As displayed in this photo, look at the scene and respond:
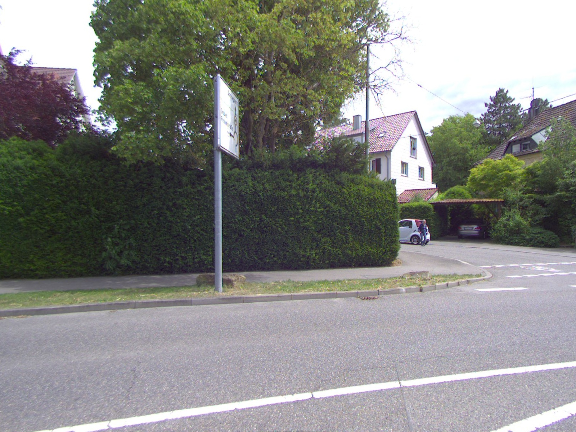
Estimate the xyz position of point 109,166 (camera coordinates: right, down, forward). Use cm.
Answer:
(-520, -140, 1047)

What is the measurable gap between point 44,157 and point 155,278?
4848 millimetres

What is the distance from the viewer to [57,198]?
10.1 m

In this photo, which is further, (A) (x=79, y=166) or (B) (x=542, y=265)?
(B) (x=542, y=265)

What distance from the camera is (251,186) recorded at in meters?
11.5

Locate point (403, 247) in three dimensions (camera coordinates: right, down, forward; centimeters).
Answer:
(572, 151, 1736)

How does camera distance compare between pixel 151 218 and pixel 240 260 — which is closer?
pixel 151 218

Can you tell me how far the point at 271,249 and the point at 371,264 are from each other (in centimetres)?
355

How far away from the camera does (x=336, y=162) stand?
1289 cm

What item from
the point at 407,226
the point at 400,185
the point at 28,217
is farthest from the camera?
the point at 400,185

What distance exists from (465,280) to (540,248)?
41.4 ft

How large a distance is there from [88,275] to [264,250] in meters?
5.06

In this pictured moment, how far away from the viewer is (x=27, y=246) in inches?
392

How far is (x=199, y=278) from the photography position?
28.3ft

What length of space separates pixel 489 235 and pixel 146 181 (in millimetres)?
20916

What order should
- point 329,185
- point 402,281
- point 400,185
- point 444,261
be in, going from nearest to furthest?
point 402,281, point 329,185, point 444,261, point 400,185

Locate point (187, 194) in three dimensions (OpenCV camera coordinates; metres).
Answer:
(-3.09, -0.62, 10.94)

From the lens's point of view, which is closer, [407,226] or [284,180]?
[284,180]

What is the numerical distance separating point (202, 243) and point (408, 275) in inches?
243

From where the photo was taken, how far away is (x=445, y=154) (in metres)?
53.2

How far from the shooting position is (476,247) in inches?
721

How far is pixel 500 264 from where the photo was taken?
42.6 feet

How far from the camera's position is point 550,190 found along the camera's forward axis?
71.8 ft
